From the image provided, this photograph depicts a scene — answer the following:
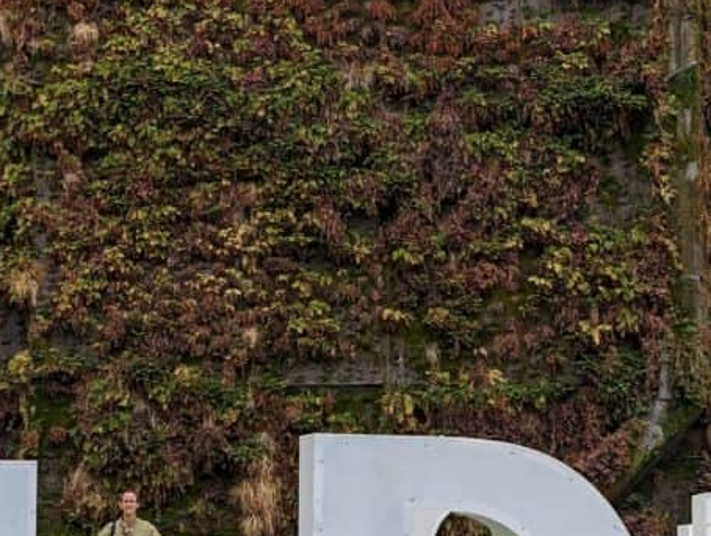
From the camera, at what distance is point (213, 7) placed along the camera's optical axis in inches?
868

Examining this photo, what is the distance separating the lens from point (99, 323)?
2135cm

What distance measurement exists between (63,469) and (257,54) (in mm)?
5059

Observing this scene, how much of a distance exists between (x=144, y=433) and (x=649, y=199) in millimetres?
6172

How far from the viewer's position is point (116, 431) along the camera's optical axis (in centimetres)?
2125

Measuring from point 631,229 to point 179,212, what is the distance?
503 cm

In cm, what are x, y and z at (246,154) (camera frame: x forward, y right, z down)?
(2165, -119, -125)

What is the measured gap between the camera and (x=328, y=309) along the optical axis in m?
21.5

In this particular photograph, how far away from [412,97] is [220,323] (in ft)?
10.9

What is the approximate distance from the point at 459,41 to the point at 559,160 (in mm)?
1752

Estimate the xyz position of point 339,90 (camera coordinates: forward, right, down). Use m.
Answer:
(21.85, -0.18, -1.97)

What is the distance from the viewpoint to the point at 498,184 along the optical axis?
853 inches

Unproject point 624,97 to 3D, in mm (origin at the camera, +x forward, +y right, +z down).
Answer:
(21835, 3001, -1898)

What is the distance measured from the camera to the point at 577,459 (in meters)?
21.3

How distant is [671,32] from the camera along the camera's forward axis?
22.2m

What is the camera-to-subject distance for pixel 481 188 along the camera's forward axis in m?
21.7

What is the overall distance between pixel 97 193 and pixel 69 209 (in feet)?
1.15

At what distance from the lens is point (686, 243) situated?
2181 centimetres
